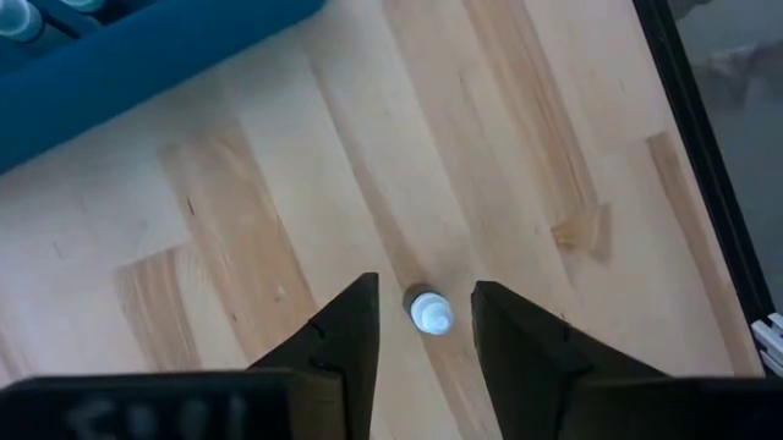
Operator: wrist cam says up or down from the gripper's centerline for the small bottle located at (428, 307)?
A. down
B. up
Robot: A
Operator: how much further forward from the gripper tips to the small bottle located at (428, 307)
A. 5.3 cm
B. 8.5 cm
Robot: A
